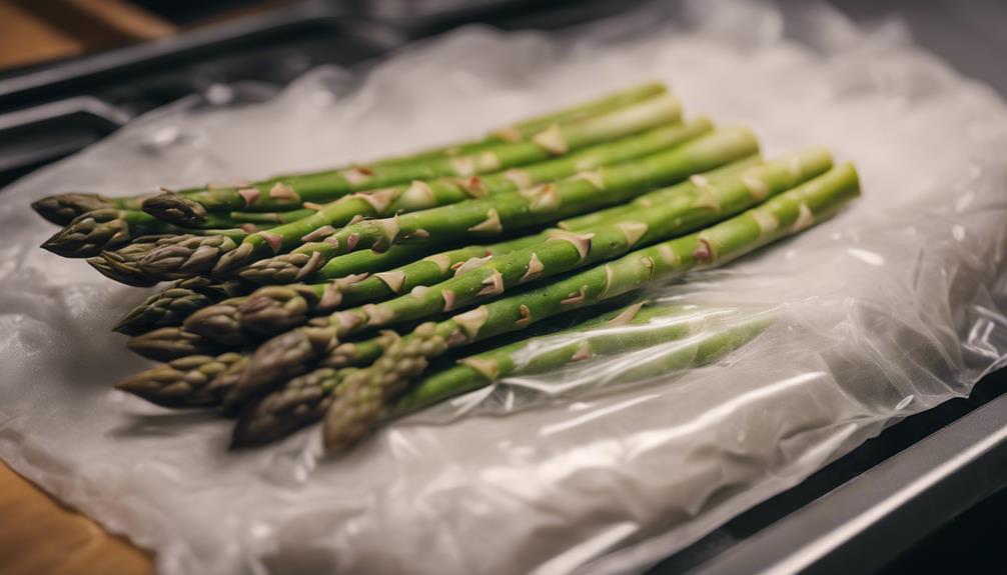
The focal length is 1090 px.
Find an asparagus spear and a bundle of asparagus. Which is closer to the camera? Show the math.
Asparagus spear: at (515, 133), depth ≈ 32.5 cm
Bundle of asparagus: at (444, 264), depth ≈ 26.6 cm
Comparison: 26.6 < 32.5
Answer: bundle of asparagus
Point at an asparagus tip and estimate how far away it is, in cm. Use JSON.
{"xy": [67, 206], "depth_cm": 27.2}
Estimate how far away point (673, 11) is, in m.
0.43
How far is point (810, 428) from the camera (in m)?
0.26
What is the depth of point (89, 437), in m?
0.25
